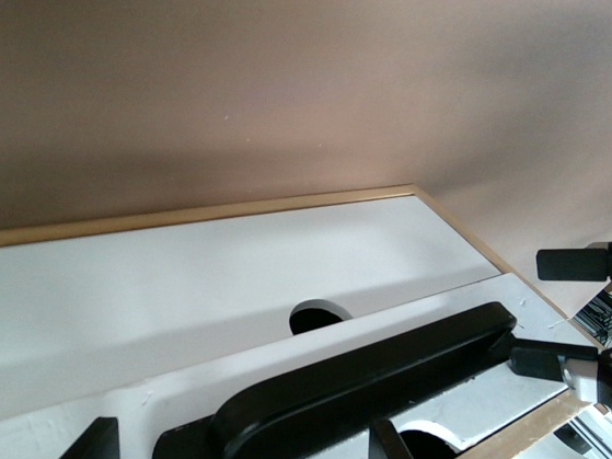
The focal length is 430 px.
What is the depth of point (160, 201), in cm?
26.3
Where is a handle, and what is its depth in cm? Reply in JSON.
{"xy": [346, 401], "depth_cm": 18.0}
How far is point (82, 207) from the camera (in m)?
0.240
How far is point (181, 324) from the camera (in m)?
0.215
